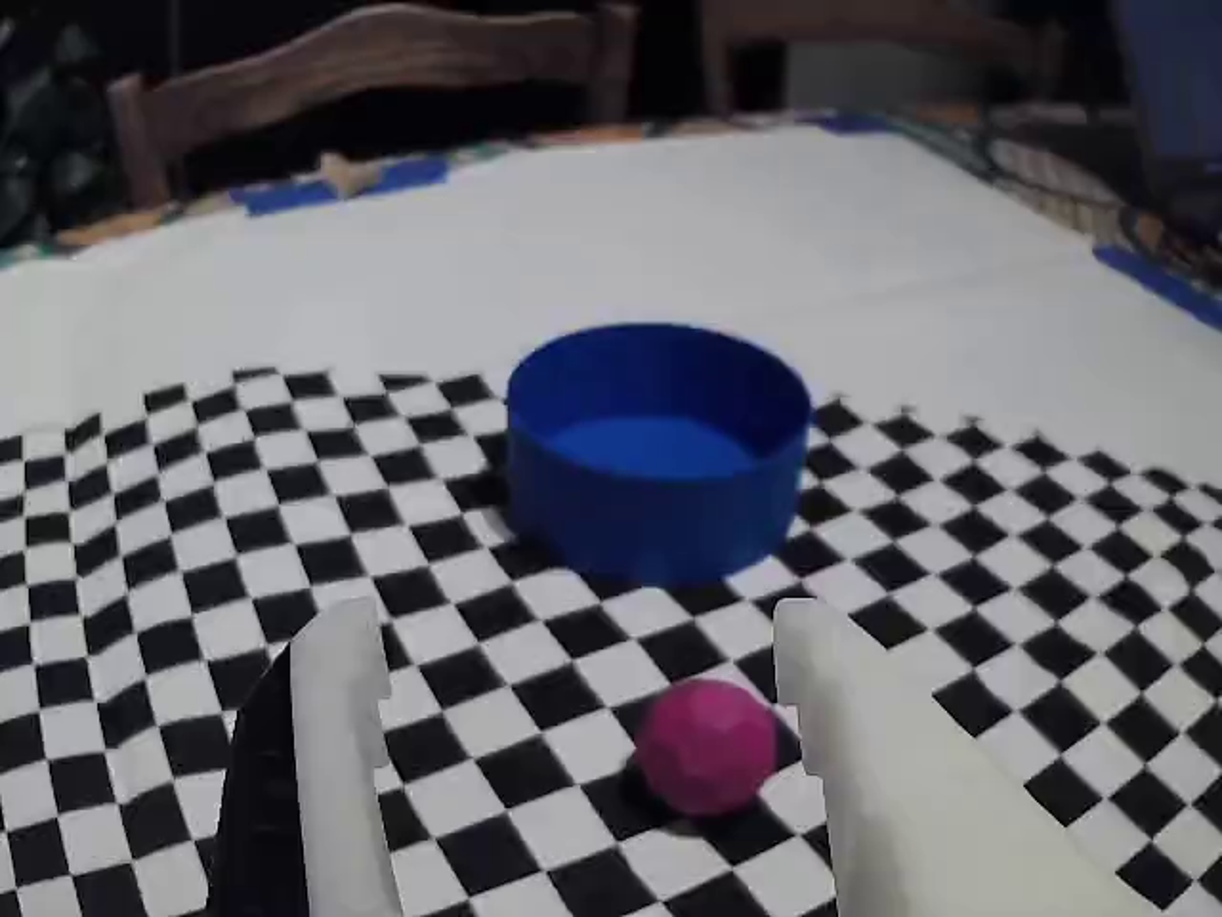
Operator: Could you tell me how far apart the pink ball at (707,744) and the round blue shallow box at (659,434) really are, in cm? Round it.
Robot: The actual distance between the pink ball at (707,744) and the round blue shallow box at (659,434) is close to 18 centimeters.
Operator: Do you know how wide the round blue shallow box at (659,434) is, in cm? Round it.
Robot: Side to side, the width of the round blue shallow box at (659,434) is about 9 centimeters.
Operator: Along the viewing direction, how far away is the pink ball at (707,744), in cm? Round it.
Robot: The pink ball at (707,744) is at a depth of 23 centimeters.
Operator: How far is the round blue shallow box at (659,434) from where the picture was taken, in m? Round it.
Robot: Along the camera's viewing axis, the round blue shallow box at (659,434) is 0.39 meters out.
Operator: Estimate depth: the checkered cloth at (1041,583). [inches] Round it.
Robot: Looking through the camera, the checkered cloth at (1041,583) is about 13 inches away.
